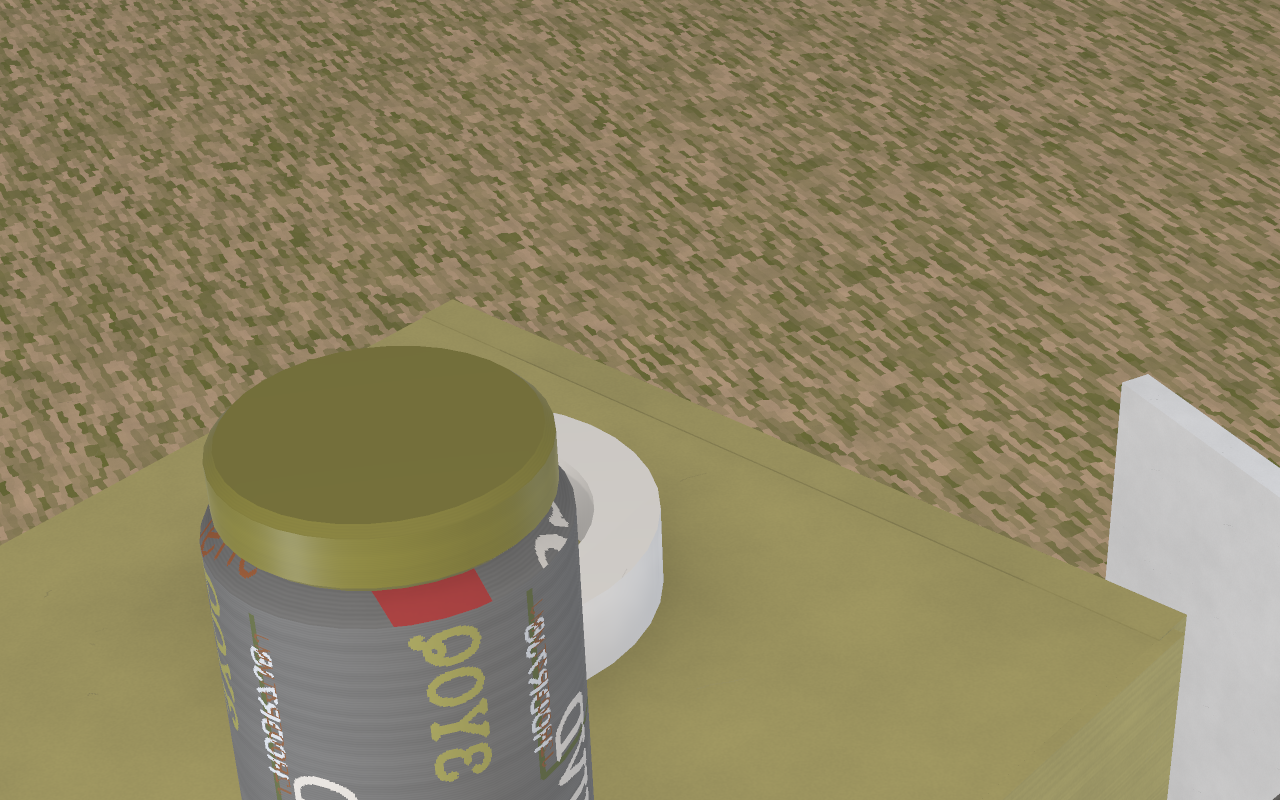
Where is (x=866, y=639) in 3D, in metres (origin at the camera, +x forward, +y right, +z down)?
(0.613, 0.059, 0.063)

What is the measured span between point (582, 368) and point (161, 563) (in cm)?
15.2

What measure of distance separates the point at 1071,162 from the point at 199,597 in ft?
11.819

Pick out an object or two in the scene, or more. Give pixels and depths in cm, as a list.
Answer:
- jar (397, 583): 43.0 cm

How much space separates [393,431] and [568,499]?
38 mm

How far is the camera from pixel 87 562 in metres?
0.656

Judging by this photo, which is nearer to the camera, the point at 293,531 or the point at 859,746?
the point at 293,531

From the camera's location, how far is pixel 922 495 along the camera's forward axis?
10.616 feet

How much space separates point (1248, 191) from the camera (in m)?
3.983

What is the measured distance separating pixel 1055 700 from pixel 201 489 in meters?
0.257

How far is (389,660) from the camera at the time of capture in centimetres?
43.5

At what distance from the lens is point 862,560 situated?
2.112 feet

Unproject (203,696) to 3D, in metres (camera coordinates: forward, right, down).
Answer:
(0.603, -0.113, 0.076)

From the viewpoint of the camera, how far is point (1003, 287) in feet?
12.234

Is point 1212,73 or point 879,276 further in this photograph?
point 1212,73

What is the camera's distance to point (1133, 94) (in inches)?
170.65

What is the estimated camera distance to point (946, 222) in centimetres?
392.6

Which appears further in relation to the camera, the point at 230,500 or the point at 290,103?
the point at 290,103
